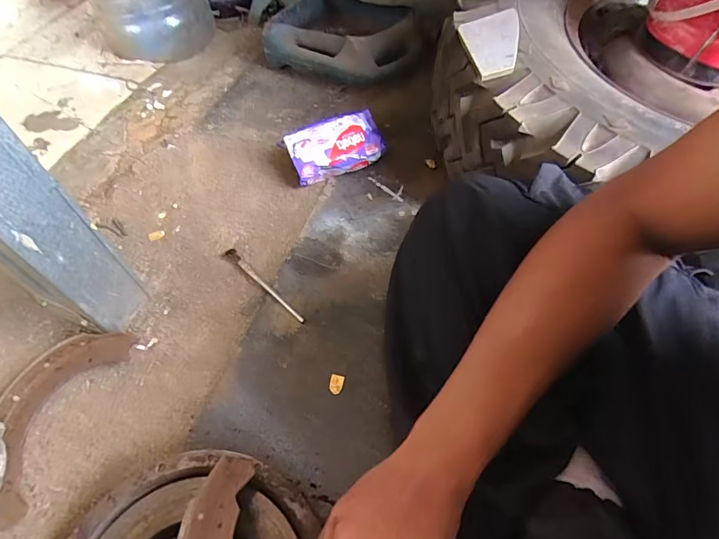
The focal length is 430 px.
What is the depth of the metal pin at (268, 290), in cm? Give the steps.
Edge pixels: (225, 250), (305, 320)
Physical span: about 15.0 cm
Span in pixels = sqrt((305 - 225)^2 + (320 - 250)^2) = 106 px
Depth = focal length * physical span / span in pixels = 430 * 15.0 / 106 = 60.8 cm
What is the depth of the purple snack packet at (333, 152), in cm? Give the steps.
Edge pixels: (291, 162), (379, 132)
Physical span: about 15.7 cm
Span in pixels = sqrt((379 - 291)^2 + (162 - 132)^2) = 93 px
Depth = focal length * physical span / span in pixels = 430 * 15.7 / 93 = 72.6 cm
